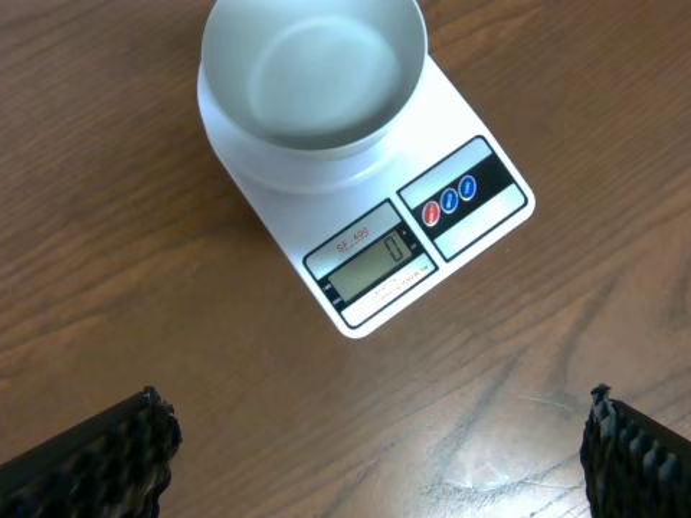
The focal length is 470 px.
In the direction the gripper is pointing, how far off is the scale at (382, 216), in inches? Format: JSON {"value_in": 8}
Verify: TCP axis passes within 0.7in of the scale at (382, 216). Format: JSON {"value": false}
